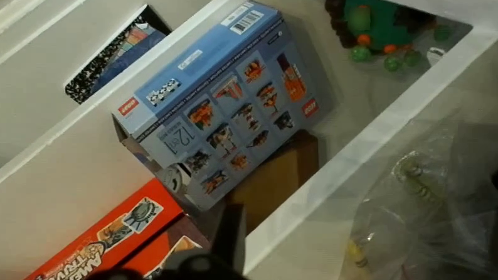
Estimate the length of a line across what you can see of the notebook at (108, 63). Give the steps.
Physical size ≈ 18.6 cm
Edge pixels: (70, 98), (159, 17)
Size in pixels = sqrt((159 - 70)^2 + (98 - 17)^2) = 120 px
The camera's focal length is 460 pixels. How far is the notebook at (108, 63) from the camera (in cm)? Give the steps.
Distance = focal length * physical size / size in pixels = 460 * 18.6 / 120 = 71.3 cm
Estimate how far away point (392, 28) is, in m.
0.557
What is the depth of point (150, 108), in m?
0.438
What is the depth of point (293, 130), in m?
0.537
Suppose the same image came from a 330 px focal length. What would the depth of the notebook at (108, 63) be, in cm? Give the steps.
Distance = focal length * physical size / size in pixels = 330 * 18.6 / 120 = 51.2 cm
